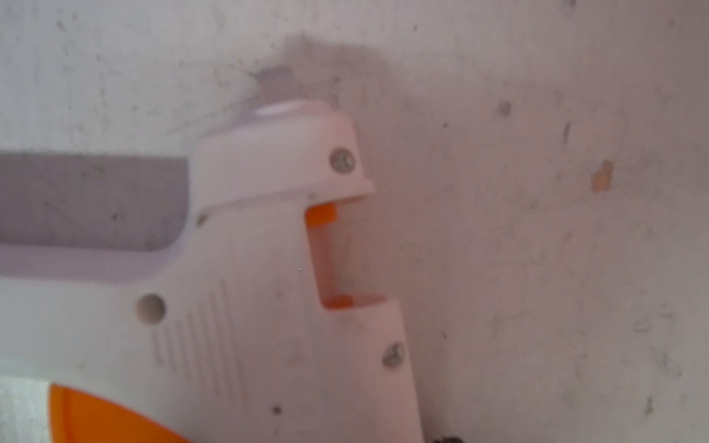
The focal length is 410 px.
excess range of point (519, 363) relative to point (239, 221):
36 mm.
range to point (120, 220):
84 mm.
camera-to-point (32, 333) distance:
65 mm.
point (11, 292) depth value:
66 mm.
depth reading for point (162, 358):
64 mm.
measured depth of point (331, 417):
64 mm.
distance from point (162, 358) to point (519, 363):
81 mm.
